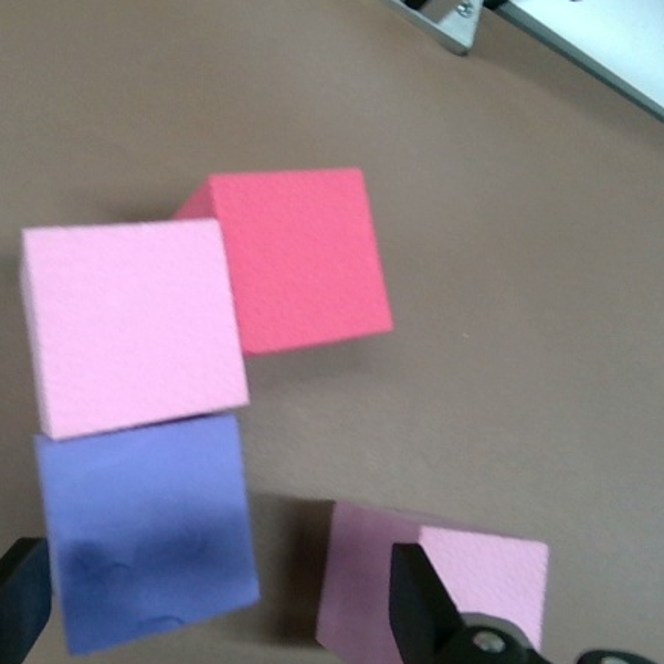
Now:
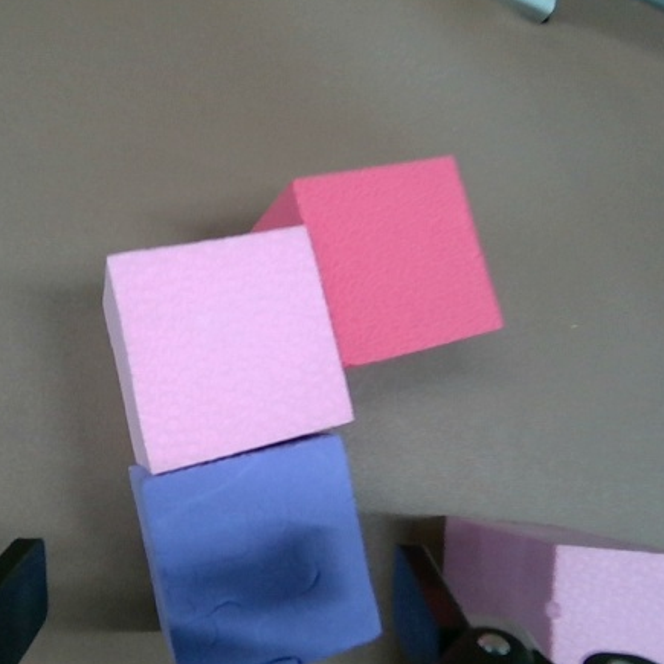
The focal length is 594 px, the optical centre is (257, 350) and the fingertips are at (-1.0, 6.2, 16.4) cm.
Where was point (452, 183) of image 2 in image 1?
[358, 194]
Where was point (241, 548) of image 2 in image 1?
[133, 515]
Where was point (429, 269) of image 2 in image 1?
[330, 270]
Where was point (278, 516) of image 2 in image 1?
[171, 488]
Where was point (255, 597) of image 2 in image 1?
[143, 560]
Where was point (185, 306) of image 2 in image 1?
[97, 284]
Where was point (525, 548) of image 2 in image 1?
[400, 531]
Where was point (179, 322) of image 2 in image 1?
[90, 300]
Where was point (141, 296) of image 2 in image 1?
[55, 272]
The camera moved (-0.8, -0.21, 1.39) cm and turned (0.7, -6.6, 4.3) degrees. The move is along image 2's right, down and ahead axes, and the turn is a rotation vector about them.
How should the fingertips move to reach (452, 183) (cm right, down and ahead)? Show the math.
Same point in image 1: (358, 194)
Lens distortion: small
Corrected for the turn = (358, 194) rotated by (-0.7, 6.6, -4.3) degrees = (417, 188)
Shift in x = 417 - 452 = -35 px
Pixels from centre = 417 - 257 = 160 px
Depth = (focal length * move right - pixels from centre * move ahead) / shift = (594 * (-0.8) - 160 * 1.39) / (-35) = (-475.2 - 222.4) / (-35) = -697.6 / (-35) = 19.9 cm
Right of the camera = (x - centre x) * depth / focal length = (452 - 257) * 19.9 / 594 = 6.5 cm
Down from the camera = (y - centre y) * depth / focal length = (183 - 350) * 19.9 / 594 = -5.6 cm
Offset = (right, down, depth) - fingertips = (6.5, -5.6, 19.9) - (-1.0, 6.2, 16.4) = (7.5, -11.8, 3.5) cm
Would closing now pinch that exact spot? no
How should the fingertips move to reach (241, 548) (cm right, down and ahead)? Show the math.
Same point in image 1: (133, 515)
Lens distortion: small
Corrected for the turn = (133, 515) rotated by (-0.7, 6.6, -4.3) degrees = (215, 526)
Shift in x = 215 - 241 = -26 px
Pixels from centre = 215 - 257 = -42 px
Depth = (focal length * move right - pixels from centre * move ahead) / shift = (594 * (-0.8) - (-42) * 1.39) / (-26) = (-475.2 - (-58.38)) / (-26) = -416.82 / (-26) = 16.0 cm
Right of the camera = (x - centre x) * depth / focal length = (241 - 257) * 16.0 / 594 = -0.4 cm
Down from the camera = (y - centre y) * depth / focal length = (548 - 350) * 16.0 / 594 = 5.3 cm
Offset = (right, down, depth) - fingertips = (-0.4, 5.3, 16.0) - (-1.0, 6.2, 16.4) = (0.6, -0.9, -0.4) cm
Would closing now pinch that exact spot? yes
